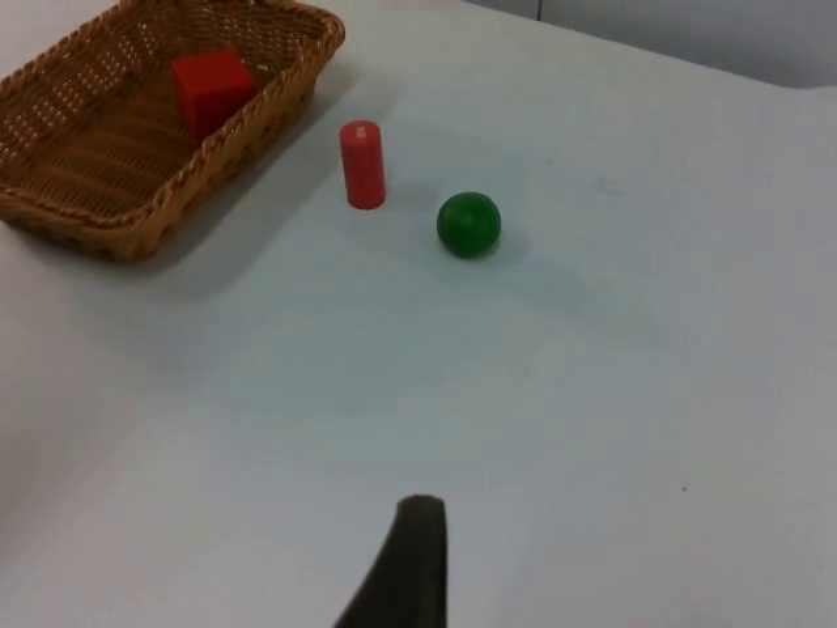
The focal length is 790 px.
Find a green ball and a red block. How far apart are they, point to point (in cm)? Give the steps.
Green ball: at (468, 215), depth ~ 53.8 cm
Red block: at (213, 81), depth ~ 60.3 cm
Gap in the image plane ~ 21.7 cm
Depth gap = 60.3 - 53.8 = 6.5 cm
Total distance = sqrt(gap in the image plane**2 + depth gap**2) = sqrt(21.7**2 + 6.5**2) = 22.7 cm
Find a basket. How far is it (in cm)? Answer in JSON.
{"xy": [102, 170], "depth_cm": 62.5}
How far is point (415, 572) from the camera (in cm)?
9.0
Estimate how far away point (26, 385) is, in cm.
49.8
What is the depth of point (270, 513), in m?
0.437
